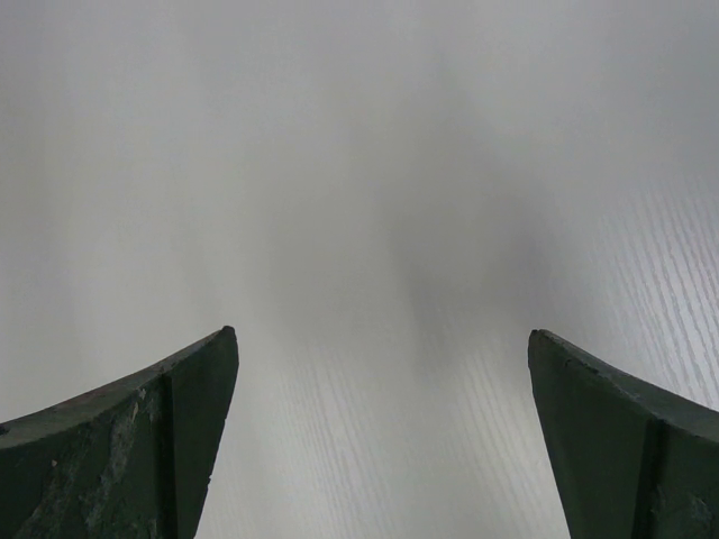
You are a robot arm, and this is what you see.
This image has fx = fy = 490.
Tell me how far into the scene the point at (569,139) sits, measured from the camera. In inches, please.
8.7 in, roughly.
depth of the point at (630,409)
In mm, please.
The camera is 84 mm from the point at (630,409).
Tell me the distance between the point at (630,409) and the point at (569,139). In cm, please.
Best guess: 17.0 cm.
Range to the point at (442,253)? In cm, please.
I'd say 24.6 cm.
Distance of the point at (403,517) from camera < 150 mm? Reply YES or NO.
NO.
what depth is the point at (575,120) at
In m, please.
The point at (575,120) sits about 0.220 m away.
